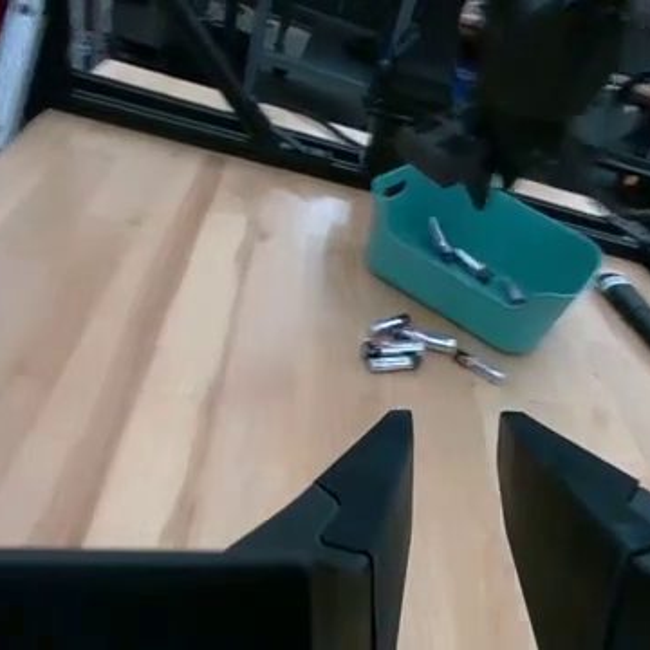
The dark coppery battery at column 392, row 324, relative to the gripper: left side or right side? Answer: Left.
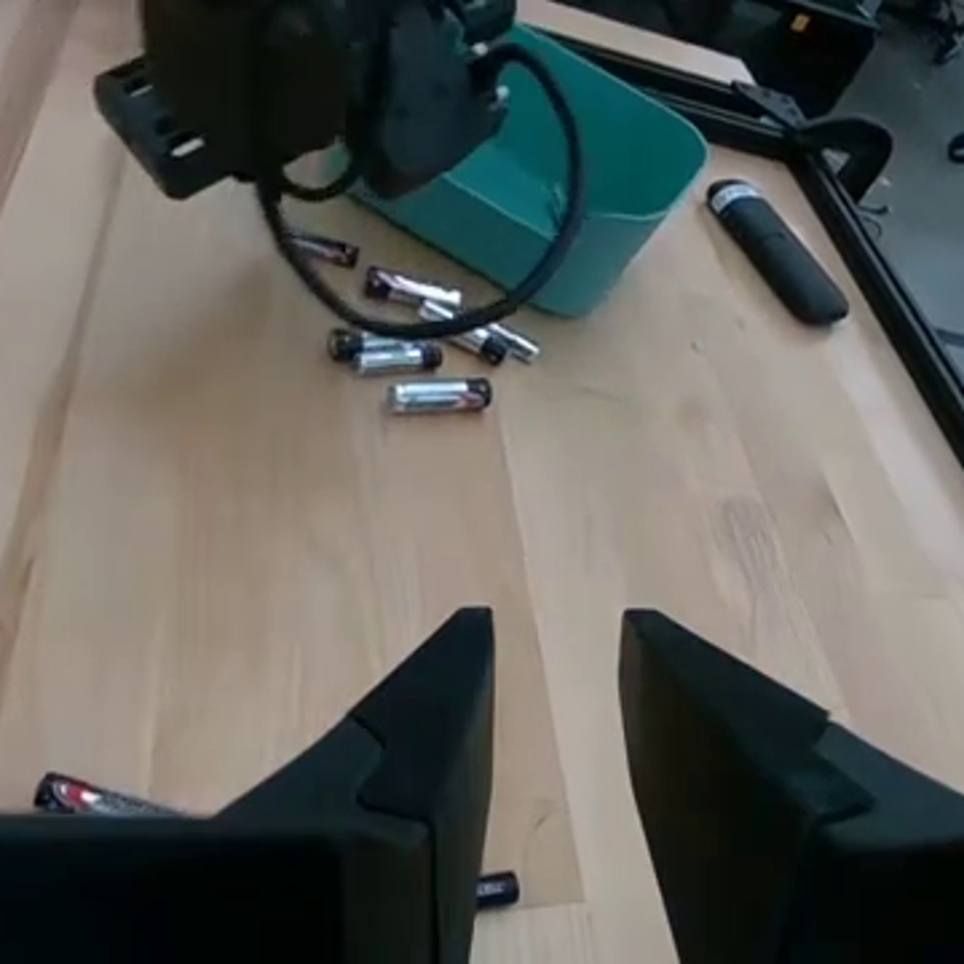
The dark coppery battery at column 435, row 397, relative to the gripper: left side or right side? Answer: Left.
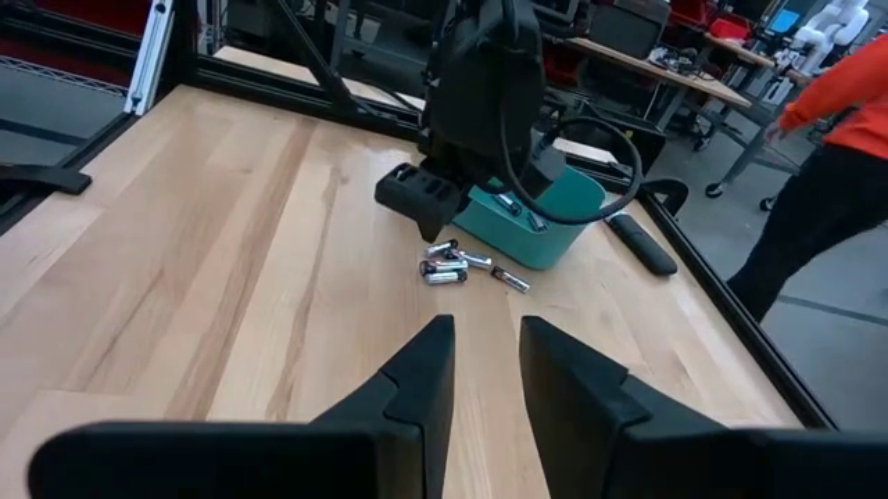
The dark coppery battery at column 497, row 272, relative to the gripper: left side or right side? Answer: Right.
